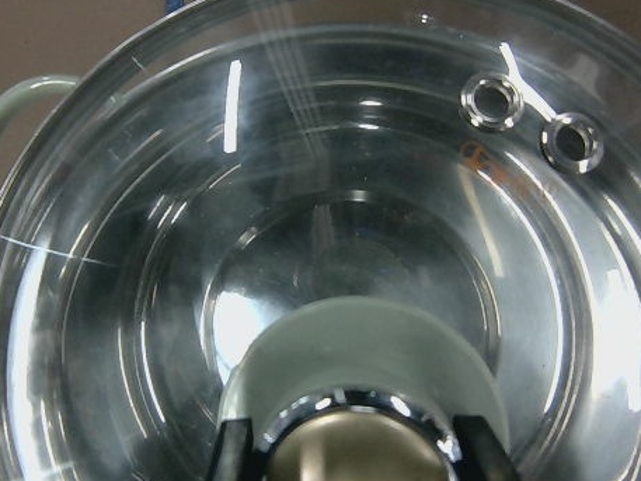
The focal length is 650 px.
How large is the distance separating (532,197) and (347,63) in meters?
0.09

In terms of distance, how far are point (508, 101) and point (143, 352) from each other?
0.17 metres

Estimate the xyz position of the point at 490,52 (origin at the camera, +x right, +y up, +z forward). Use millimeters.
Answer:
(55, 61, 210)

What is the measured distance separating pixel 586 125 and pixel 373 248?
10.6 centimetres

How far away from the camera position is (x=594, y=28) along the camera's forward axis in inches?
7.66

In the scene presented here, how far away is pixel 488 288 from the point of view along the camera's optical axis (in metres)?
0.28

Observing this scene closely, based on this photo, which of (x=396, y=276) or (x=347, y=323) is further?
(x=396, y=276)

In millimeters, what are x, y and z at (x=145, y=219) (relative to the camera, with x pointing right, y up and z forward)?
(-67, 8, 249)

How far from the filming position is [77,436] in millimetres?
226

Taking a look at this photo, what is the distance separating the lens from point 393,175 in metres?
0.27

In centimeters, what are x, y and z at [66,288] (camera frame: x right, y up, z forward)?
(-8.7, -1.6, 22.3)

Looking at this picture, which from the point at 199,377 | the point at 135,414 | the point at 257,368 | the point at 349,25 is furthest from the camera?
the point at 199,377

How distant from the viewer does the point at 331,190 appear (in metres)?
0.28

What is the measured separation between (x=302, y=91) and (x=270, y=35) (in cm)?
2.5

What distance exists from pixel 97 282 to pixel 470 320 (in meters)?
0.16

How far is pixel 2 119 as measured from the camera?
216mm

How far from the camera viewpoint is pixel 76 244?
222 millimetres

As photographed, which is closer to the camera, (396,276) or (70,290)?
(70,290)

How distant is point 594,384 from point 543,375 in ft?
0.08

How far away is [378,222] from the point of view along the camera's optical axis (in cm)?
28.2

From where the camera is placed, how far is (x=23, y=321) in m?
0.21

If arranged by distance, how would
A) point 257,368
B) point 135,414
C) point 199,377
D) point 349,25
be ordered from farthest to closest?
point 199,377, point 135,414, point 349,25, point 257,368

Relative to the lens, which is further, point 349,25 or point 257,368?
point 349,25
